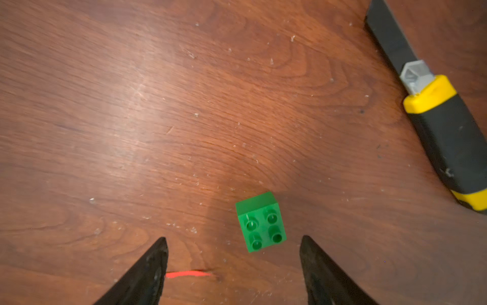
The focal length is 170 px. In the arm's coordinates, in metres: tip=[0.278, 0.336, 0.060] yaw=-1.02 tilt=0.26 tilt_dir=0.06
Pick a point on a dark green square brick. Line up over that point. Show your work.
Dark green square brick: pixel (257, 211)
Spot straight below the gripper: (229, 200)
Offset right in the picture ≈ 0.020 m
Offset up in the picture ≈ 0.002 m
Picture right, in the arm's axes = (cos(yaw), sin(yaw)) = (cos(-1.02), sin(-1.02)) = (0.523, -0.852)
Picture up, in the arm's axes = (-sin(yaw), cos(yaw)) = (0.852, 0.523)
Move = offset right × picture right + offset up × picture up = 0.020 × (0.523, -0.852) + 0.002 × (0.852, 0.523) = (0.012, -0.016) m
Target = tip + move = (0.278, 0.336) + (0.012, -0.016) = (0.290, 0.320) m
Distance to move = √(0.012² + (-0.016)²) = 0.02000 m
Lined up before the move (within 0.02 m)? 0.02000 ≥ 0.02, so no
